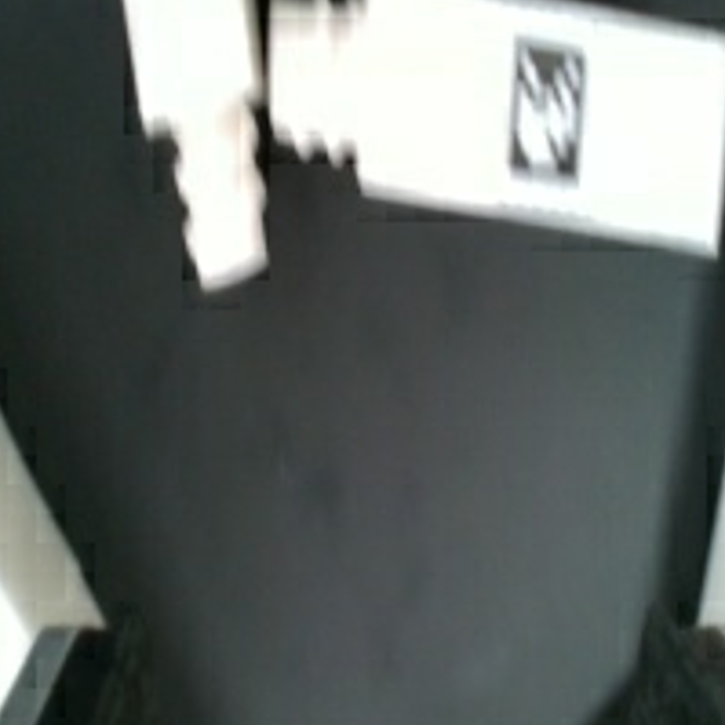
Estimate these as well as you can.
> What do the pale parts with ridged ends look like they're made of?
Probably plastic
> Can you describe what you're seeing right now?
I see a blurry view of a dark surface with two white pieces with ridged, screw-like ends near the top, one of them carrying a black-and-white square marker.
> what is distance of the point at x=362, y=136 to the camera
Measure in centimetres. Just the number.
17.2
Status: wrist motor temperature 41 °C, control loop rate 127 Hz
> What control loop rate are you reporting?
My control loop rate is 127 Hz.
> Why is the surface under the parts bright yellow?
The surface isn't bright yellow; it's dark grey, almost black.
